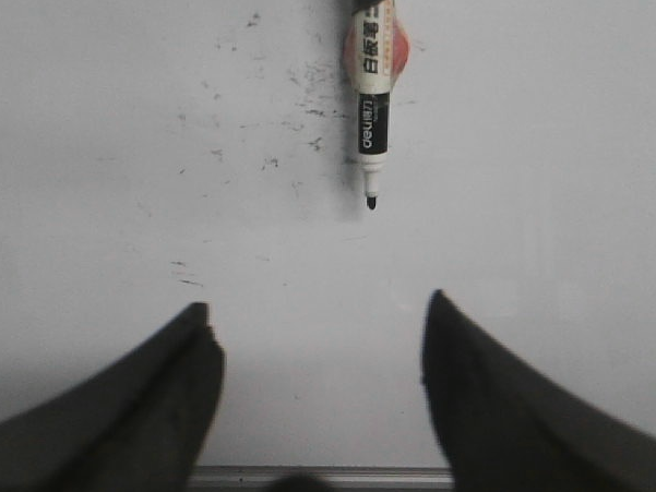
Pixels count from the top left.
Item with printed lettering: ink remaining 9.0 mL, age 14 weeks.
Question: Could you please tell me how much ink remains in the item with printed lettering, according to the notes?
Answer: According to the notes, it has 9.0 mL of ink remaining.

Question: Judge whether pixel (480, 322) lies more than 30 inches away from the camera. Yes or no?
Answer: no

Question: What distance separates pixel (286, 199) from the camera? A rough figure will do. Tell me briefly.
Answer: 11 inches or so.

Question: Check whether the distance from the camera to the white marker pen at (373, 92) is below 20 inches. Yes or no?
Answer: yes

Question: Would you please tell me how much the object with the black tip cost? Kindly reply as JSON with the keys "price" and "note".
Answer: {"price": null, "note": "The price can't be determined from the photo."}

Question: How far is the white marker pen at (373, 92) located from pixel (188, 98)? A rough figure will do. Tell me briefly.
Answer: Approximately 4 inches.

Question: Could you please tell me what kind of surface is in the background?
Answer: It is a smooth white board-like surface with dark smudges.

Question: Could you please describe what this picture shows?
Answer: A white and black marker with its dark tip pointing down is seen in front of a smudged white surface, with a round red object behind it and blurry dark gripper fingers at the bottom.

